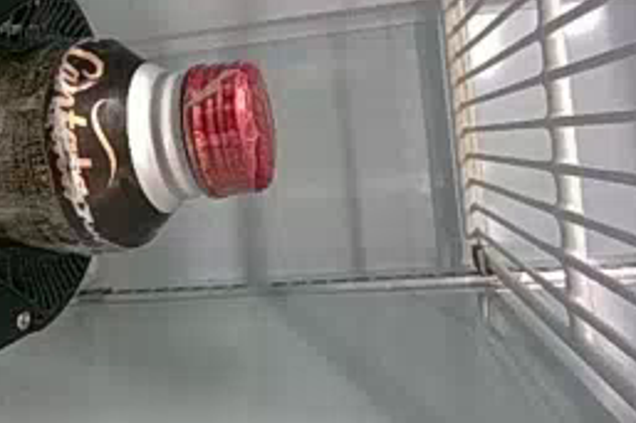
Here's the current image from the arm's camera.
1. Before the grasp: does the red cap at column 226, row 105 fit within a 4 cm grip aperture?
yes
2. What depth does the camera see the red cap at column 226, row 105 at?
14 cm
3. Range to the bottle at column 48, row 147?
13 cm
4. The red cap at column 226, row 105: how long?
4 cm
